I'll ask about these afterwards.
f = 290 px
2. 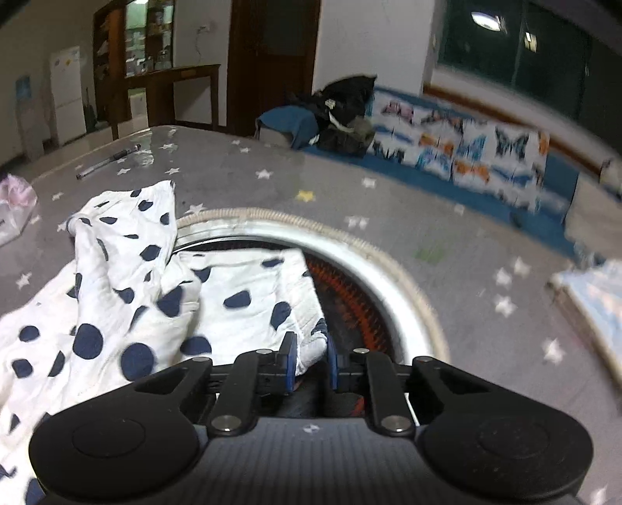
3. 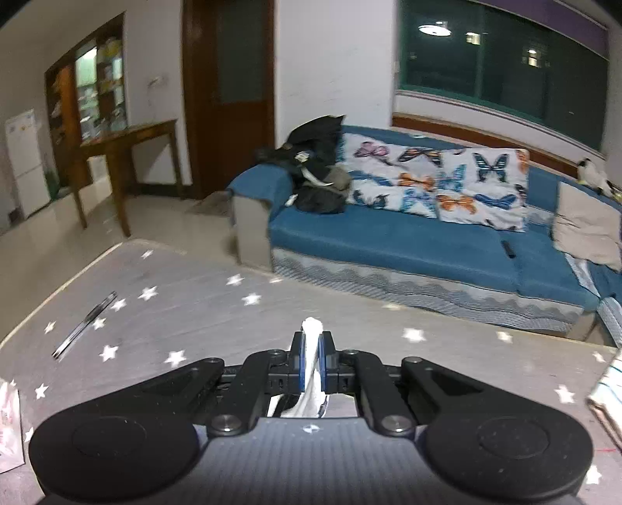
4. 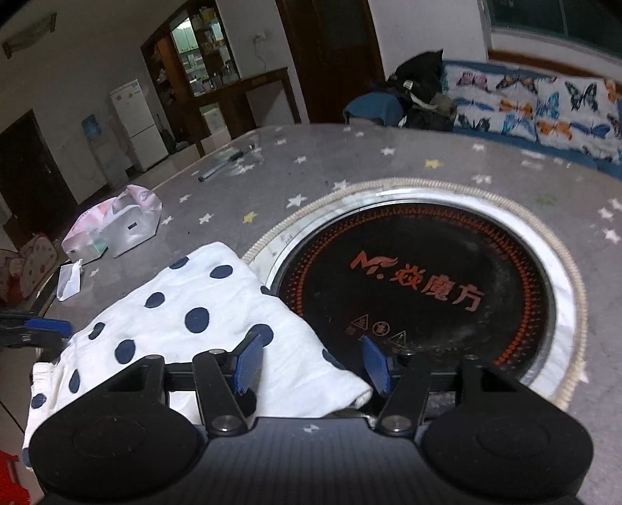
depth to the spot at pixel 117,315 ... 0.19 m.
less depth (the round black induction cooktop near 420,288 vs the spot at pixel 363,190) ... The round black induction cooktop near 420,288.
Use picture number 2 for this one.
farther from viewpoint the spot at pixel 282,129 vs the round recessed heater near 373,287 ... The spot at pixel 282,129.
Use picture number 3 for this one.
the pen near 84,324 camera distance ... 0.32 m.
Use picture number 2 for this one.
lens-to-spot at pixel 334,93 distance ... 1.57 m.
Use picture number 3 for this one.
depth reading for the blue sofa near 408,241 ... 1.17 m.
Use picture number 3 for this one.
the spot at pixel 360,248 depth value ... 1.13 m.
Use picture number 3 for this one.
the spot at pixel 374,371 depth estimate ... 0.09 m.
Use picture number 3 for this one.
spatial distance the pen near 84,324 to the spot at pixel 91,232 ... 2.33 m.
